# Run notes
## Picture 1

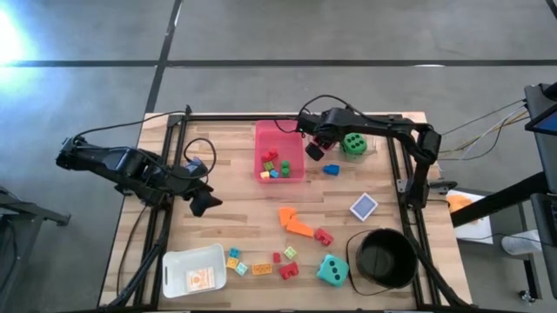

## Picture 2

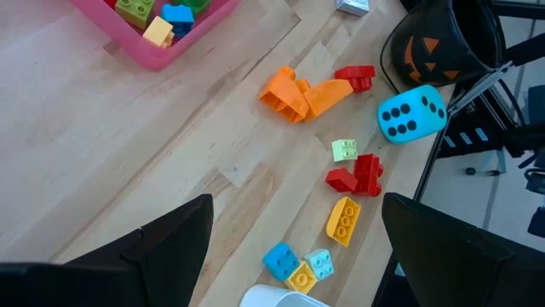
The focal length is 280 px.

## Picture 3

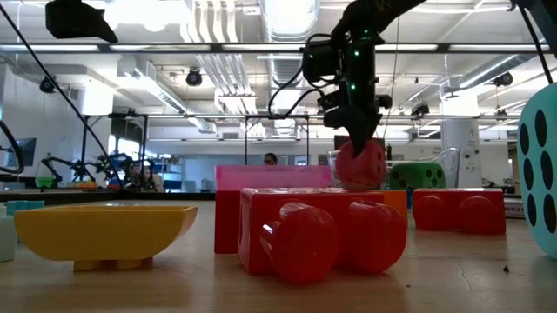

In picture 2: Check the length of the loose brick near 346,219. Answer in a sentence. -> I'd say 2.5 inches.
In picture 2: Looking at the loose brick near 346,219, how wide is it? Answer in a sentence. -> I'd put it at 1.6 inches.
